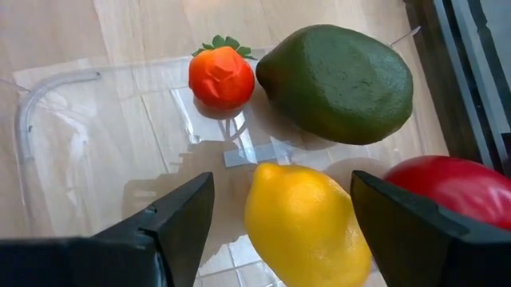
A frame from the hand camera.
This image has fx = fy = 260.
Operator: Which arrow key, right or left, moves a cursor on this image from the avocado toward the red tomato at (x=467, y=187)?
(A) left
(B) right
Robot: B
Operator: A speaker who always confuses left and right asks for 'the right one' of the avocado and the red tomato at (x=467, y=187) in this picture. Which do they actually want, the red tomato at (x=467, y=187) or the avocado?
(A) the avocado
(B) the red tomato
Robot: A
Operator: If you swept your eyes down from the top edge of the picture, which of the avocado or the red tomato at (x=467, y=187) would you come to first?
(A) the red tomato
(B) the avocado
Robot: B
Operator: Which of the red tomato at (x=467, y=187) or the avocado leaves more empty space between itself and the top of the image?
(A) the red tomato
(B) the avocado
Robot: A
